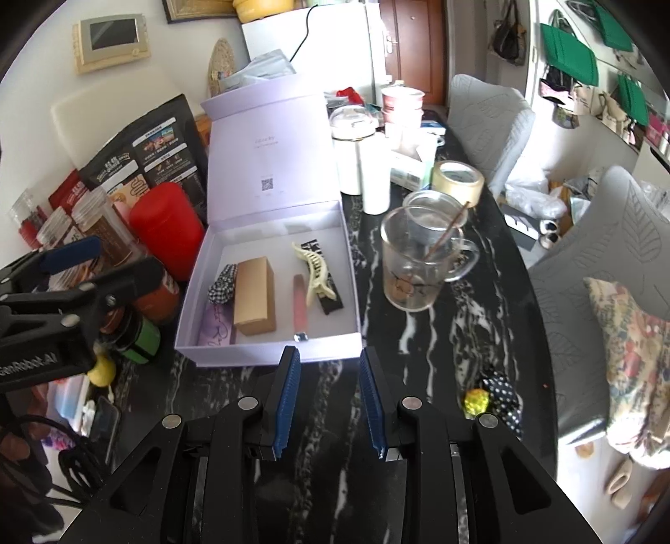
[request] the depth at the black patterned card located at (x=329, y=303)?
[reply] 31.9 cm
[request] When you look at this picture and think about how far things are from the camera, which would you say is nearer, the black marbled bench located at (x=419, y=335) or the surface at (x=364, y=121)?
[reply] the black marbled bench located at (x=419, y=335)
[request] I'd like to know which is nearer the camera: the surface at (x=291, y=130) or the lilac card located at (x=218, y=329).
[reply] the lilac card located at (x=218, y=329)
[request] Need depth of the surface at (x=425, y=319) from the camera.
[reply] 31.0 cm
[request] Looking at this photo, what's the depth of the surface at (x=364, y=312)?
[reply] 32.8 cm
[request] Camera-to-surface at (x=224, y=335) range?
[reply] 31.1 cm
